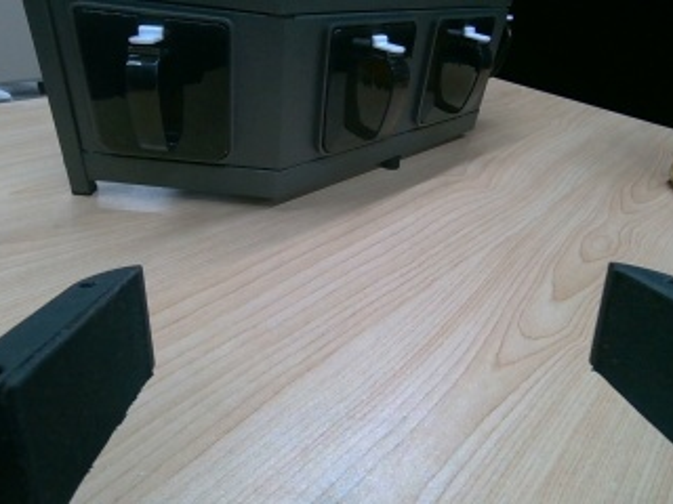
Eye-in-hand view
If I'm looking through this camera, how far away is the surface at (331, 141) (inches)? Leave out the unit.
13.5
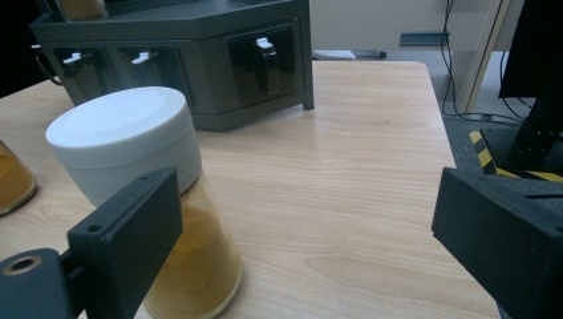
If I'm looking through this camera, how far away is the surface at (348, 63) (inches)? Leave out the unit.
23.5
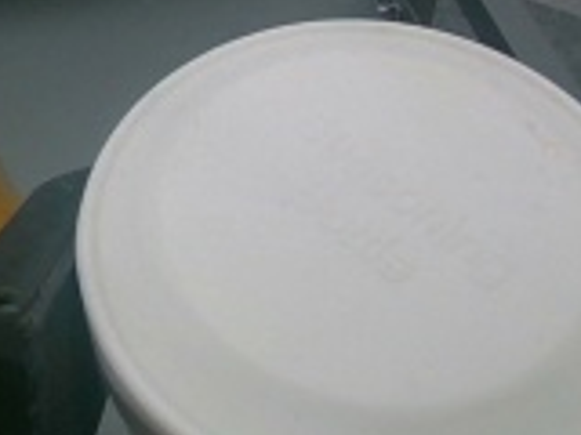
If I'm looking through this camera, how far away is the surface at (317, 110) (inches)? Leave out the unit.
3.4
